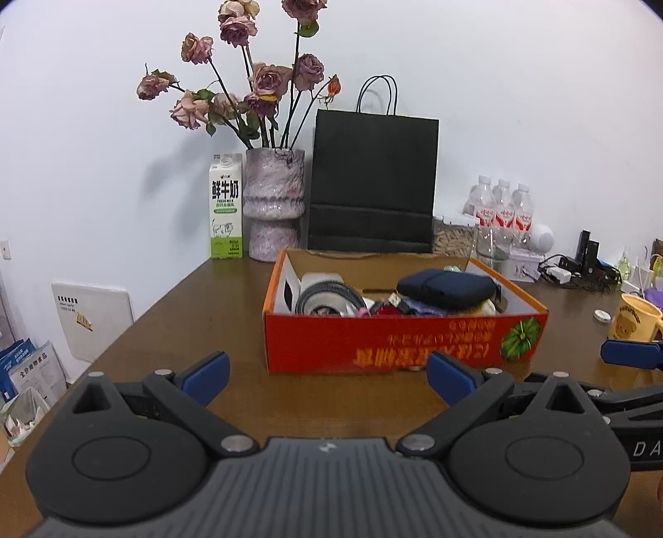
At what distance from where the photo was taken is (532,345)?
1.040 ft

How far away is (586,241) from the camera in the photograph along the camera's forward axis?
69.8cm

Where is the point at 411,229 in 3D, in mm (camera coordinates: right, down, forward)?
(173, -99, 626)

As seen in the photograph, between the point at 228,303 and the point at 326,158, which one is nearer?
the point at 228,303

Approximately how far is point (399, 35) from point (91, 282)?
1.183 meters

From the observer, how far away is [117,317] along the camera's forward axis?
2.802ft

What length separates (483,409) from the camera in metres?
0.070

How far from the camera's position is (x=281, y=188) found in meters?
0.600

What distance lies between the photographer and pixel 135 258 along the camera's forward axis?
793 mm

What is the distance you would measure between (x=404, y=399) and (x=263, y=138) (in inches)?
20.98

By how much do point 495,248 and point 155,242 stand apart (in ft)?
2.902

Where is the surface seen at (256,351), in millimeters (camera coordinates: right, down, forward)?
(-83, 86, 343)

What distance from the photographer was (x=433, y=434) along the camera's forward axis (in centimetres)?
6.2

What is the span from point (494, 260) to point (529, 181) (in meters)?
0.289

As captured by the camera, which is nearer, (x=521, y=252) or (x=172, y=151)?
(x=521, y=252)

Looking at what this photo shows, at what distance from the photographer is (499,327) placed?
0.982ft

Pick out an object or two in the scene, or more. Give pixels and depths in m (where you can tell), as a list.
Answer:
- milk carton [226,205]: 0.638 m
- dark blue pouch [446,288]: 0.329 m
- black paper bag [373,182]: 0.603 m
- coiled grey cable [327,296]

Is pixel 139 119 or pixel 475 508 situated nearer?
pixel 475 508
